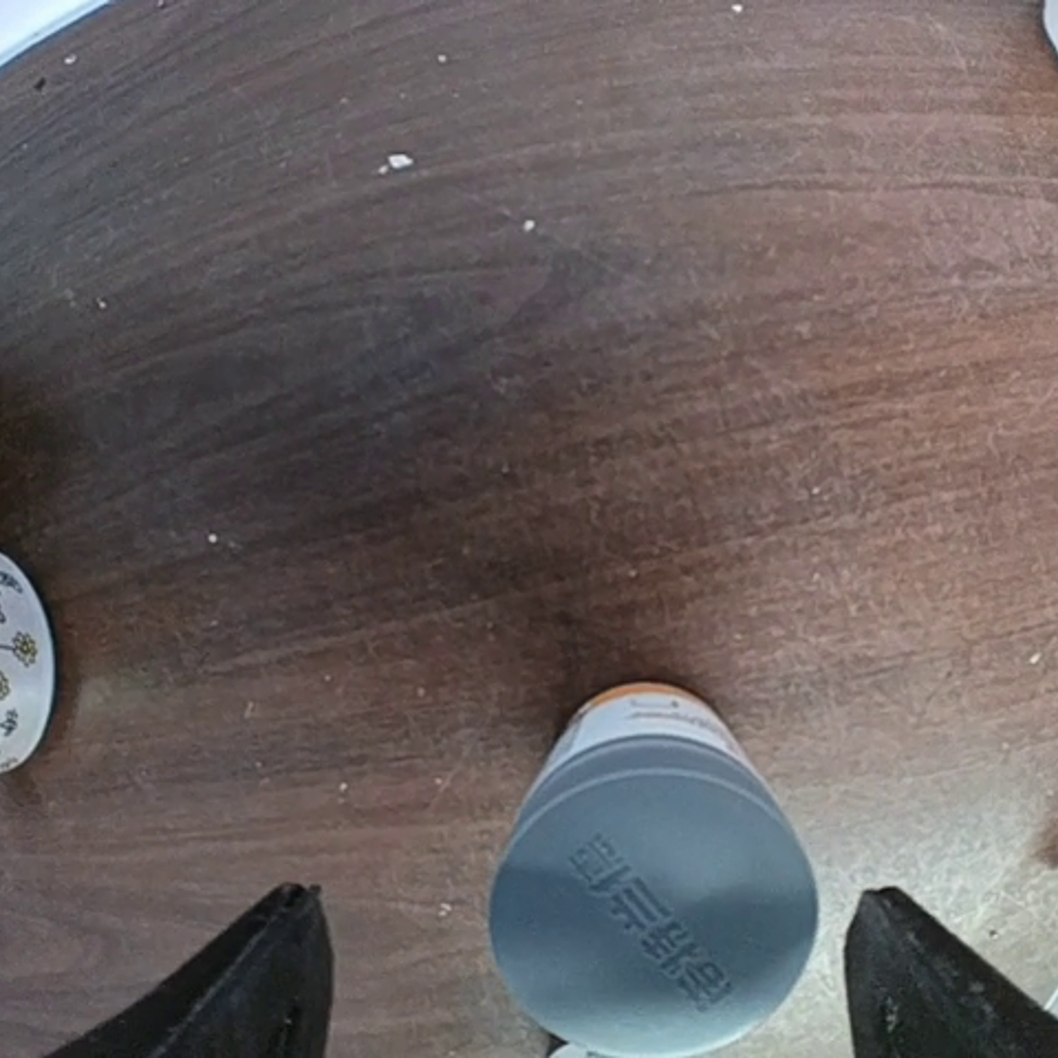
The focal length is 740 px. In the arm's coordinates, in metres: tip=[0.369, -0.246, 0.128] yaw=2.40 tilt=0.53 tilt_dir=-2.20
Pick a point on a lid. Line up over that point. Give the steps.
Lid: at (653, 909)
Where the gripper would land: (593, 912)
Gap right in the image ≈ 0.009 m
Gap up in the image ≈ 0.000 m
Image right, in the arm's axes = (cos(yaw), sin(yaw)) = (cos(2.40), sin(2.40)) = (-0.737, 0.675)
Image up, in the arm's axes = (-sin(yaw), cos(yaw)) = (-0.675, -0.737)
Move = gap right · image right + gap up · image up = 0.009 · (-0.737, 0.675) + 0.000 · (-0.675, -0.737) = (-0.007, 0.006) m
New position = tip + move = (0.369, -0.246) + (-0.007, 0.006) = (0.362, -0.240) m
Length of the move = √((-0.007)² + 0.006²) = 0.009 m
Already lined up (within 0.02 m)? 0.009 < 0.02, so yes
